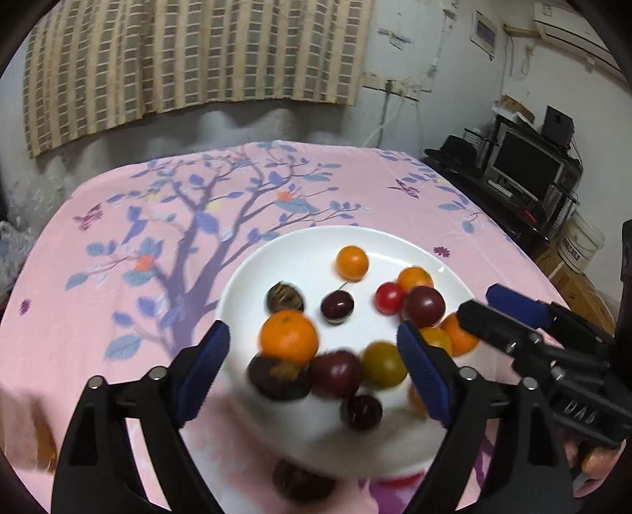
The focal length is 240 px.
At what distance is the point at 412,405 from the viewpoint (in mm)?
161

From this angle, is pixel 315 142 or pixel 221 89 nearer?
pixel 221 89

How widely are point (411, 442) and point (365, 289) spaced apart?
0.16 m

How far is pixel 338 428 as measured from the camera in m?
0.15

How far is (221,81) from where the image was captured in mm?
649

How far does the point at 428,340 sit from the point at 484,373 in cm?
7.3

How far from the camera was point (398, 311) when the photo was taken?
0.729 ft

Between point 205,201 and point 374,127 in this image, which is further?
point 374,127

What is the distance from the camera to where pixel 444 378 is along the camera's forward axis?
0.225 ft

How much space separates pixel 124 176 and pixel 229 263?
0.37 m

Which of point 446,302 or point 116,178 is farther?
point 116,178

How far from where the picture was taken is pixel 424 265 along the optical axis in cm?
26.7

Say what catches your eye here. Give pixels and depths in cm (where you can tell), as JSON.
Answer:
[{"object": "dark red plum", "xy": [424, 305], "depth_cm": 19.2}, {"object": "white plate", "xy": [300, 249], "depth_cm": 26.1}, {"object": "dark cherry", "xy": [337, 307], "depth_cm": 20.1}, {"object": "cherry tomato", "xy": [390, 297], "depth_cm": 22.0}, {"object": "dark chestnut", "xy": [302, 480]}, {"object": "TV stand", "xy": [478, 183], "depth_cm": 87.1}]

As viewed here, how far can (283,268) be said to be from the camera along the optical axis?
0.24 meters

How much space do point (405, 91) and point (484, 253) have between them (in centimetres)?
101.2

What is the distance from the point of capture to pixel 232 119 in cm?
79.7

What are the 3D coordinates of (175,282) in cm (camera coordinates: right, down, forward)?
(-14.5, 2.4, 22.8)

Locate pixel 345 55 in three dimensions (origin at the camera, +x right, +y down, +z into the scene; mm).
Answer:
(120, -753, 650)
